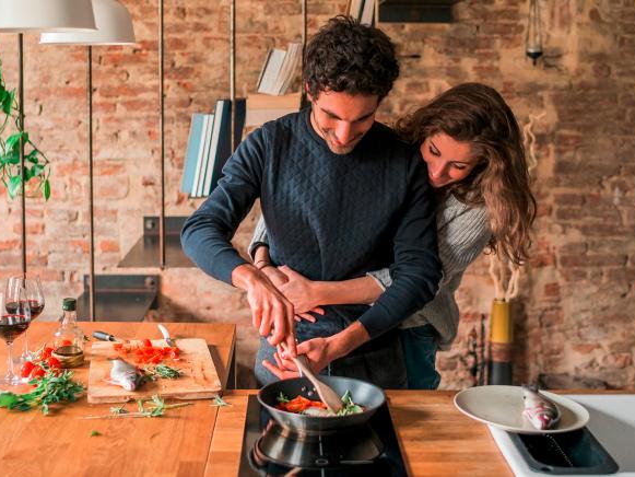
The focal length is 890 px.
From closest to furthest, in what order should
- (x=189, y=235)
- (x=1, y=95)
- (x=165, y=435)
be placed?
(x=165, y=435), (x=189, y=235), (x=1, y=95)

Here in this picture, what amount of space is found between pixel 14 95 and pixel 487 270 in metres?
2.44

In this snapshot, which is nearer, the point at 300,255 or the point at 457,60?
the point at 300,255

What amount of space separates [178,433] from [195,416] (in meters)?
0.10

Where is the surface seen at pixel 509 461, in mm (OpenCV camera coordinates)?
(347, 402, 1605)

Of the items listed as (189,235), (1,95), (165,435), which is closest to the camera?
(165,435)

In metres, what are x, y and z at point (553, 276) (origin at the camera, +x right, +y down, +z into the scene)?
(1.20, 0.19, 4.50)

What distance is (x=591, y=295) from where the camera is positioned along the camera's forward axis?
4.53 m

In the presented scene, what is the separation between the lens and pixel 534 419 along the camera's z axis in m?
1.73

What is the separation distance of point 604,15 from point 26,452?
3617 mm

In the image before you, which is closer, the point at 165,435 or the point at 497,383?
the point at 165,435

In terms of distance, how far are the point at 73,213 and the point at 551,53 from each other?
2454 millimetres

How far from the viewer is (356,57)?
195 cm

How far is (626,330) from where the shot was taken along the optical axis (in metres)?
4.58

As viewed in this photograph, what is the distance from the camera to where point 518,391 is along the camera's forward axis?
195cm

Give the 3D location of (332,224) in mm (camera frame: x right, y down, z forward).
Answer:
(37, -33, 2166)

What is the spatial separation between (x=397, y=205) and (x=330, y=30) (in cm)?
45

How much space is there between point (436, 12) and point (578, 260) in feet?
4.69

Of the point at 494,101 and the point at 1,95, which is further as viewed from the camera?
the point at 1,95

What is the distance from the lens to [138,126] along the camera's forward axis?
4.32 metres

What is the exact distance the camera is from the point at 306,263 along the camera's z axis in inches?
87.2

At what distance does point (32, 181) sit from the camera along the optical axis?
4.30 metres

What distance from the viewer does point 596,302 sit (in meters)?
4.54
